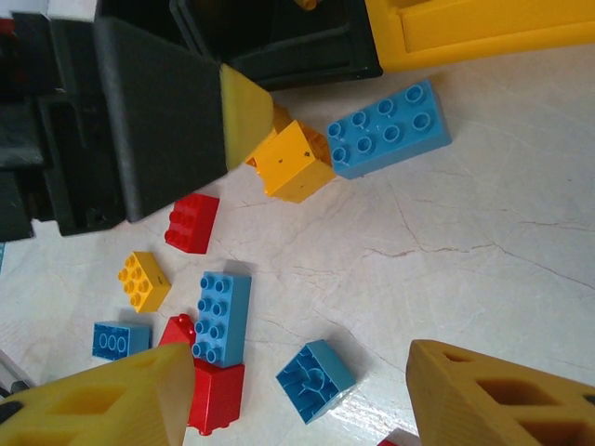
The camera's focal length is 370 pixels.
To extend this photo's scene beyond the yellow four-stud lego at pixel (144,281), continuing away from the gripper, should I add canvas on the left or right edge?
A. right
B. left
B

Suppose a fan blew on the yellow four-stud lego at pixel (144,281) from the side that faces the centre of the picture. Which way would it get pushed, left or right?
A. left
B. right
A

